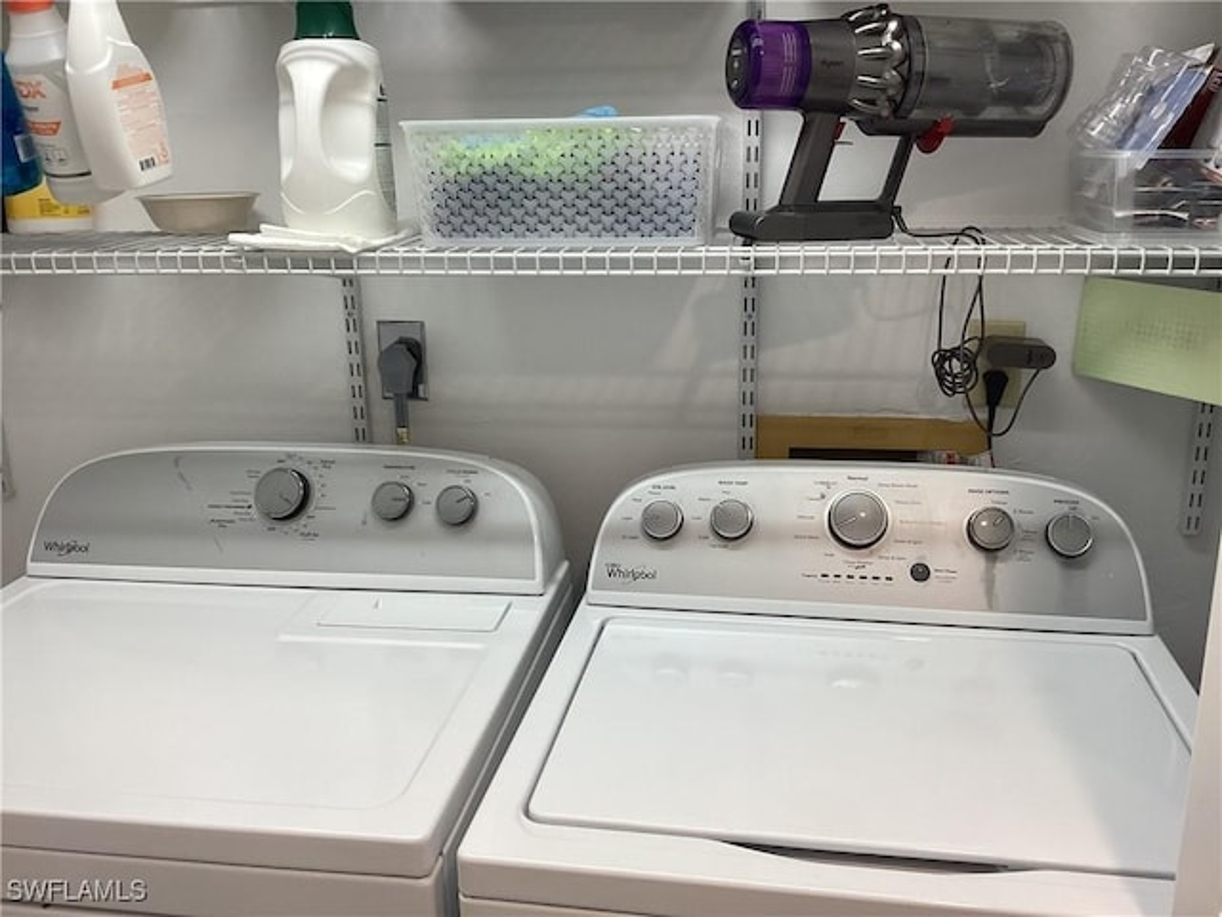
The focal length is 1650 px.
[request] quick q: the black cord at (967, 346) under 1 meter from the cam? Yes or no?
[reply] No.
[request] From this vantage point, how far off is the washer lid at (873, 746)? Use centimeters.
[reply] The depth is 165.3 centimeters.
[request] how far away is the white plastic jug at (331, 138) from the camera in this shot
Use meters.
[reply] About 1.823 meters.
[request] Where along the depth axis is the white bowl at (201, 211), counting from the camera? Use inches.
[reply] About 79.0 inches from the camera.
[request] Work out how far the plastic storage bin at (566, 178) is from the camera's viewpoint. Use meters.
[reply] 1.805 meters or so.
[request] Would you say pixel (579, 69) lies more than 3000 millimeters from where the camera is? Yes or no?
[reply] No.
